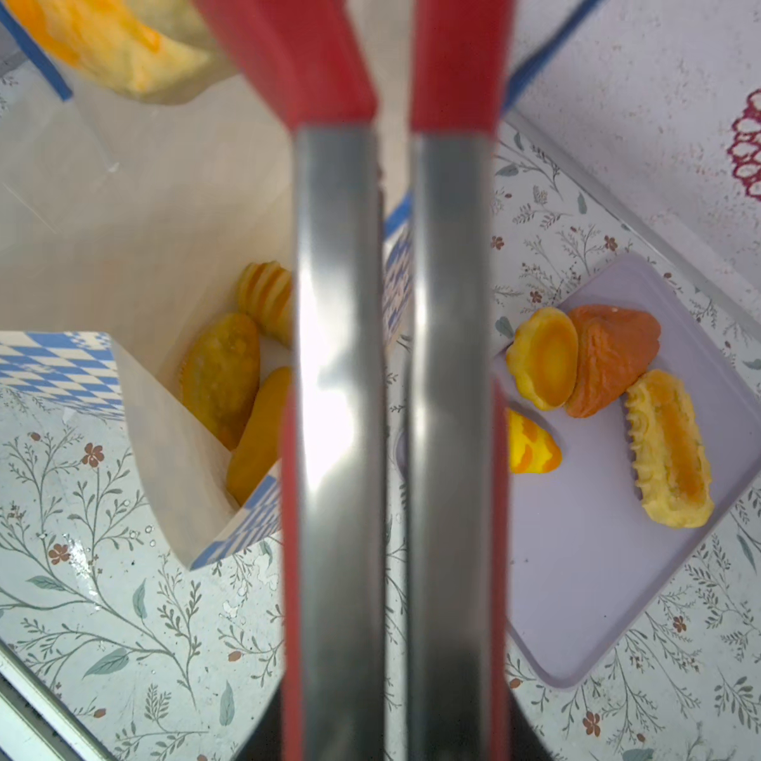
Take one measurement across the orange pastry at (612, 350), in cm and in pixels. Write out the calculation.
Physical size: about 10.0 cm
Opposite edges: (610, 402), (615, 307)
Apparent size = sqrt((615 - 610)^2 + (402 - 307)^2) = 95 px
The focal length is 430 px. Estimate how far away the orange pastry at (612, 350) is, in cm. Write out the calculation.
Distance from the camera = focal length * physical size / apparent size = 430 * 10.0 / 95 = 45.3 cm
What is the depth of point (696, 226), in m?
0.527
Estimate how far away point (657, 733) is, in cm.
39.6
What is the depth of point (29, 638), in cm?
33.9
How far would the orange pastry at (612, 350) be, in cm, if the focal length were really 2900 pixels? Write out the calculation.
Distance from the camera = focal length * physical size / apparent size = 2900 * 10.0 / 95 = 305.3 cm
